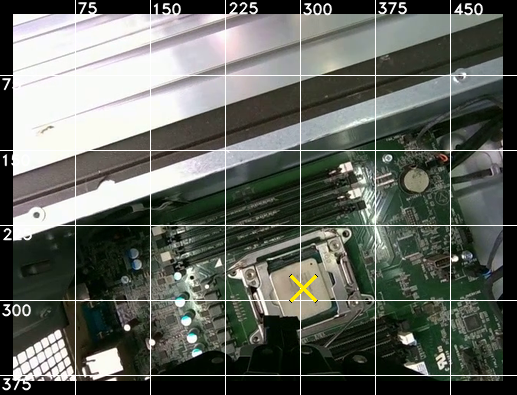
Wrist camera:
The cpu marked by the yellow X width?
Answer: Approximately 39 mm.
